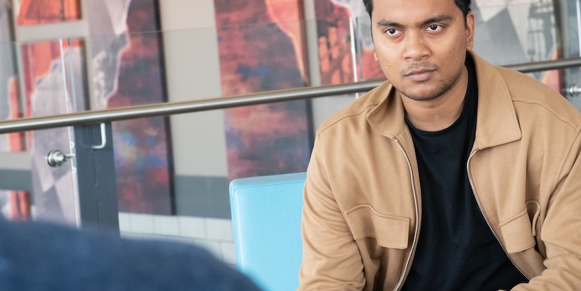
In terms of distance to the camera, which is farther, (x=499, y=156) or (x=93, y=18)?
(x=93, y=18)

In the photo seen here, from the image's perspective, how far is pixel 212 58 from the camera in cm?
353

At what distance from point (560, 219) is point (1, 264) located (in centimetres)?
152

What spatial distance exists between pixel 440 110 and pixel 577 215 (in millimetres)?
341

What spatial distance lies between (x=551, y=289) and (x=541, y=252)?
0.48ft

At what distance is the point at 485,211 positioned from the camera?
1687 millimetres

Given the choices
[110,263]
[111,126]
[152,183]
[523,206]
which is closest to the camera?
[110,263]

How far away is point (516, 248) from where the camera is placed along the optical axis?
1.66 meters

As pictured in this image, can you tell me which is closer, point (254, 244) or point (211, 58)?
point (254, 244)

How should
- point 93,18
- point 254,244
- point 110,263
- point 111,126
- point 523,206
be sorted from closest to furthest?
point 110,263
point 523,206
point 254,244
point 111,126
point 93,18

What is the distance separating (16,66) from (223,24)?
12.4 ft

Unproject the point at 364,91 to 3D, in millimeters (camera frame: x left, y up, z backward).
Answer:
(-277, 201, -3373)

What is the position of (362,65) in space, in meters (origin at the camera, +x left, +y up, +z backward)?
(-0.29, 0.32, -3.63)

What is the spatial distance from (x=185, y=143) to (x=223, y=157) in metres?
0.17

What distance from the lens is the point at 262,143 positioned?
12.1 feet

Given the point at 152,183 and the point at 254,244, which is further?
the point at 152,183

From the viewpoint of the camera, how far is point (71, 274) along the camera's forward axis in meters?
0.21

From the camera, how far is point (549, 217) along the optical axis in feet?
5.38

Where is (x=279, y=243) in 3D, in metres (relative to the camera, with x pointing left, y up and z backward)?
(0.02, -0.22, -2.02)

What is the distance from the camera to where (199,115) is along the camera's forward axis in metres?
3.63

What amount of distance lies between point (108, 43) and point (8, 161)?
69 centimetres

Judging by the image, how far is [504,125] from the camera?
5.51 feet

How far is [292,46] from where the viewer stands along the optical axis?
3548 millimetres
